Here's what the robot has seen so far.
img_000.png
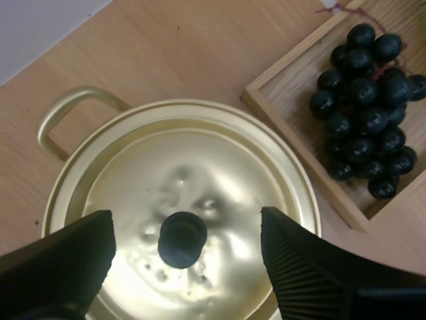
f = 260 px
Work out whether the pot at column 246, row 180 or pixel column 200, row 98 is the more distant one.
pixel column 200, row 98
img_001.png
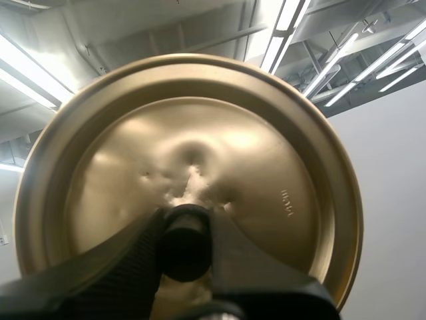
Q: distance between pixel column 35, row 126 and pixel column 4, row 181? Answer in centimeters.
120.4
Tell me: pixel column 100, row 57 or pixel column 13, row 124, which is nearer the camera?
pixel column 100, row 57
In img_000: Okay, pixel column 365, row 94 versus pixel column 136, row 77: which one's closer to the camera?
pixel column 365, row 94
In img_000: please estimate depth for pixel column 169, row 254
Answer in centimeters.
13.4
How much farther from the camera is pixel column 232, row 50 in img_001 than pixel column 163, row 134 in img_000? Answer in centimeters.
228.5
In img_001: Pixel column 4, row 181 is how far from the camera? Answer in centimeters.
316.2
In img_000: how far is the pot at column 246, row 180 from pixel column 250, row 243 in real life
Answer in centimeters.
4.0
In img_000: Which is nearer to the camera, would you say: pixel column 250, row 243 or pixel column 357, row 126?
pixel column 250, row 243
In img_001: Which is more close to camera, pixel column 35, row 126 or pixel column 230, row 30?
pixel column 230, row 30
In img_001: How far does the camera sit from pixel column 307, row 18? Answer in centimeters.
238.2
